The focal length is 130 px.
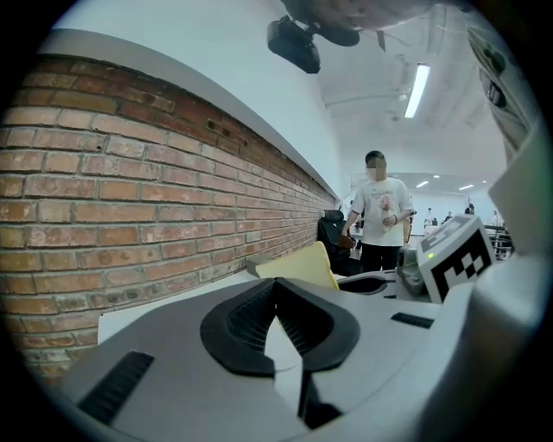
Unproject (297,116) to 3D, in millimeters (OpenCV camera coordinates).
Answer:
(137, -676, 716)

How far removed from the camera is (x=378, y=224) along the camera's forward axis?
0.979 meters

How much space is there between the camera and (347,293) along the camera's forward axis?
76 millimetres

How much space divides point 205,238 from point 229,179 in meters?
0.253

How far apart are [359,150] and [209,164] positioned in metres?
3.651

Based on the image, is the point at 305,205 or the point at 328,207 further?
the point at 328,207

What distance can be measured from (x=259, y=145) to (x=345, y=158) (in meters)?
3.203

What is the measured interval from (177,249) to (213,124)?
46.4 cm

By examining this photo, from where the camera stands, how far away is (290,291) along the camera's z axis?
0.085 meters

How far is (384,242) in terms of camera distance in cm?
95.4

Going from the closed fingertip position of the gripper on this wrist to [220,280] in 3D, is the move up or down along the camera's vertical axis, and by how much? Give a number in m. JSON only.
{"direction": "down", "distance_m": 0.196}

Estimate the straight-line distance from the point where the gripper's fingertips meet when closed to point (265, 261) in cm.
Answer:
47.2

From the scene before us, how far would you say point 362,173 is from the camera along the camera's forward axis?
284.6 centimetres

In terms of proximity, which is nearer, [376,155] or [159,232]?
[159,232]

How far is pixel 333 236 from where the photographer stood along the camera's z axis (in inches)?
59.15

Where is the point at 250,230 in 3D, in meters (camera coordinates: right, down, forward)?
(-0.129, 0.058, 0.623)

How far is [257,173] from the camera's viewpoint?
0.641 meters

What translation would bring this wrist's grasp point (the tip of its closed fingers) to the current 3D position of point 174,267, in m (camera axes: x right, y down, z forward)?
(-0.328, 0.099, 0.226)

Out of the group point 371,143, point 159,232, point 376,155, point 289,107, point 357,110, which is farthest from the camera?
point 371,143

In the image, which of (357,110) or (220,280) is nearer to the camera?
(220,280)

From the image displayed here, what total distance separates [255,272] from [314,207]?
1.150 m

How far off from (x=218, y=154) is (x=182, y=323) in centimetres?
52.8

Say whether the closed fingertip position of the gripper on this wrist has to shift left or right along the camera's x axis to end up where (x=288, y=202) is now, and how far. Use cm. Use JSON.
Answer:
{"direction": "right", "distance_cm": 7.5}

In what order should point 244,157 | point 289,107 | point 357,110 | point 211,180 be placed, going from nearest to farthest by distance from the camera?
point 211,180
point 244,157
point 289,107
point 357,110

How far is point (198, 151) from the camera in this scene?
0.376m

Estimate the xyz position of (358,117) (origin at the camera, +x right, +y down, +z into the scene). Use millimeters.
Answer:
(1755, -2191, 2111)

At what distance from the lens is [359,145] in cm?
271.8
